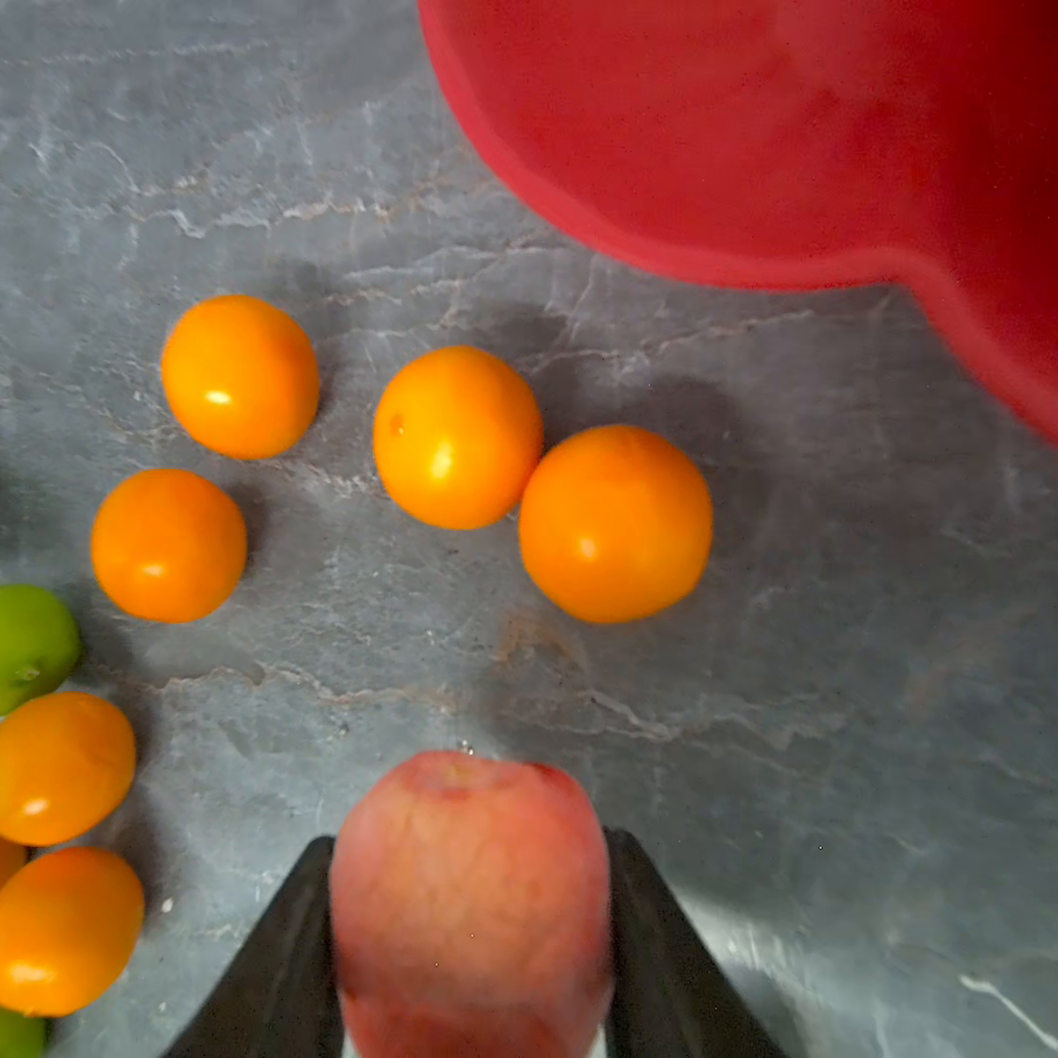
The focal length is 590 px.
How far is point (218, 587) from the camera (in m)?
0.132
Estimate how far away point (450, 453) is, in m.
0.102
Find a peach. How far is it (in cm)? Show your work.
Position in the image: (473, 865)
Edges: (331, 904), (608, 904)
Size in the image = 608 - 331 = 277 px
Physical size: about 3.5 cm
Depth = focal length * physical size / size in the image = 590 * 3.5 / 277 = 7.5 cm
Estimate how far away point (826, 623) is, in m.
0.110
